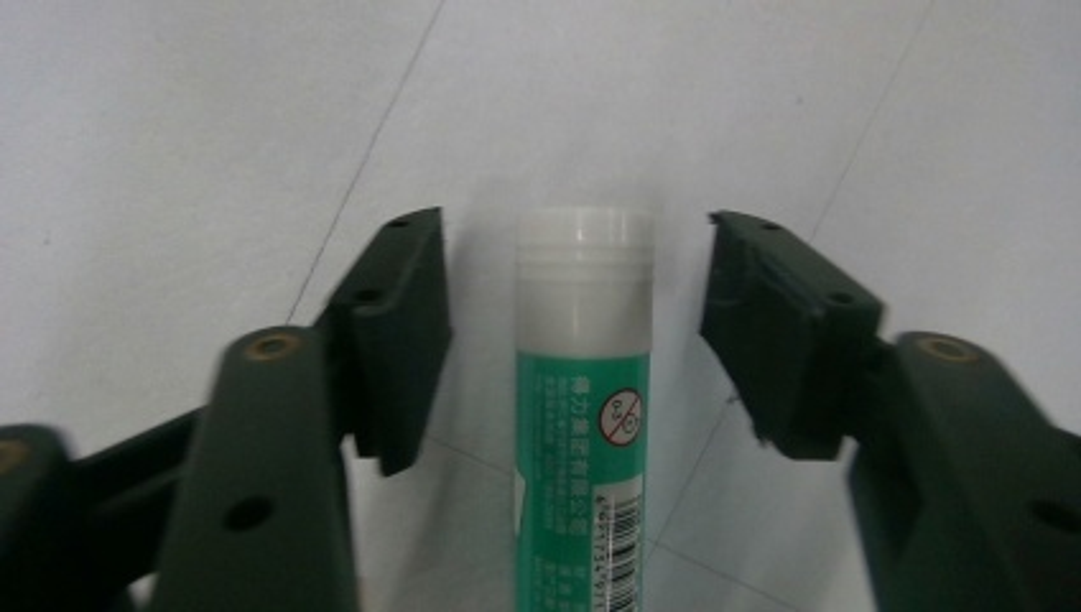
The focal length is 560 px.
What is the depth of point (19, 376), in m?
0.114
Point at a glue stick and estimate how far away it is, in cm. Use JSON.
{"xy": [582, 246], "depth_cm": 9.2}
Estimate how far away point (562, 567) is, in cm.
9.5
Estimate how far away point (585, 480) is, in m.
0.093
